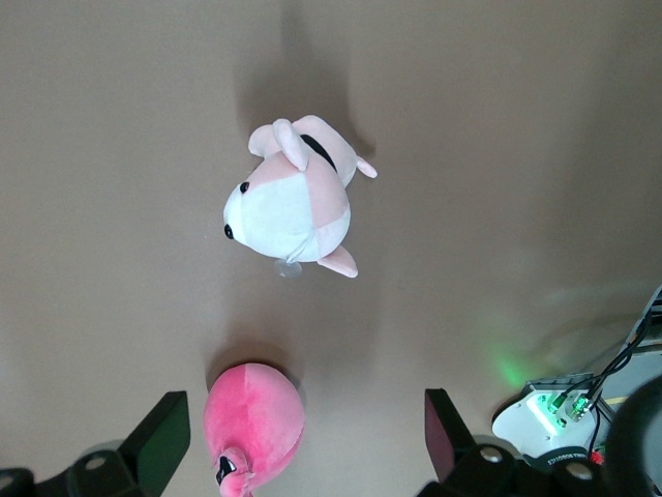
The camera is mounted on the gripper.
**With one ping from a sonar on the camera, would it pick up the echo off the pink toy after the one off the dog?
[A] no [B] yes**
B

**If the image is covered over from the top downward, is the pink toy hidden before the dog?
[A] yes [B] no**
B

